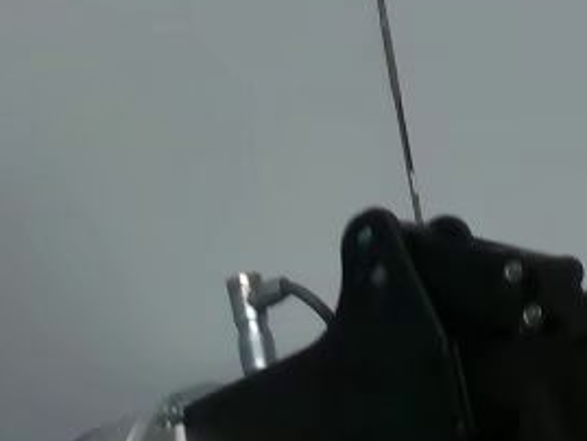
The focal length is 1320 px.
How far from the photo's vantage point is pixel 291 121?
2.577 feet

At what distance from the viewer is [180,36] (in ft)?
2.529

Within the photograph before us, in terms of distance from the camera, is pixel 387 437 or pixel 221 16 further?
pixel 221 16

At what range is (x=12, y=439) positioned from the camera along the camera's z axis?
86.8 cm

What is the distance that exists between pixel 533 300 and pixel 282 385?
0.070 metres

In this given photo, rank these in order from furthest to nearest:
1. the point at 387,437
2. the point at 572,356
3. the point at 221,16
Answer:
the point at 221,16 → the point at 387,437 → the point at 572,356

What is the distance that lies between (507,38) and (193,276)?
241 millimetres

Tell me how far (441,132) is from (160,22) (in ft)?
0.584

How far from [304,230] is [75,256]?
143mm

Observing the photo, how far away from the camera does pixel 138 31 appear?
0.772 meters

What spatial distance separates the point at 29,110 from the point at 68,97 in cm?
2.5

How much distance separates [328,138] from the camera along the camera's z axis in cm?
78.8

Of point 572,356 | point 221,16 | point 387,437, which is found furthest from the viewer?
point 221,16

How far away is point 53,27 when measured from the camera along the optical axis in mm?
773

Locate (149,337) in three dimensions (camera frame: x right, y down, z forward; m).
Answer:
(-0.091, 0.074, 0.839)

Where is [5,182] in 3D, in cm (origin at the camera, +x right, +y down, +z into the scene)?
(-17.5, -2.3, 80.8)

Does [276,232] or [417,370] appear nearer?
[417,370]

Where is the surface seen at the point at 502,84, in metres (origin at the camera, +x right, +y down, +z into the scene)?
(0.123, -0.080, 0.773)

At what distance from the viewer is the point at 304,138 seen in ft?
2.588

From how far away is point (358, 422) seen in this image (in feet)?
0.844

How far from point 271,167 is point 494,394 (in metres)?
0.570

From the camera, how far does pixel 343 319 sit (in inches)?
10.34

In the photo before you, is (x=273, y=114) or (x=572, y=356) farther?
(x=273, y=114)
